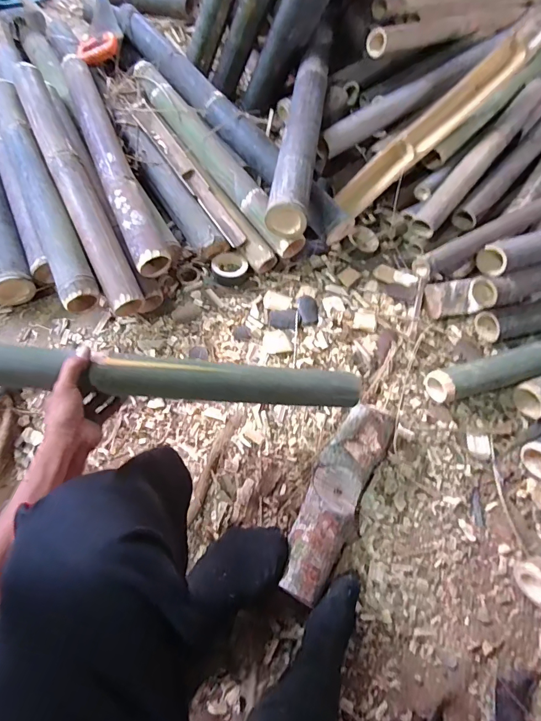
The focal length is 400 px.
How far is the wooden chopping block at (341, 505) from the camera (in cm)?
66.0
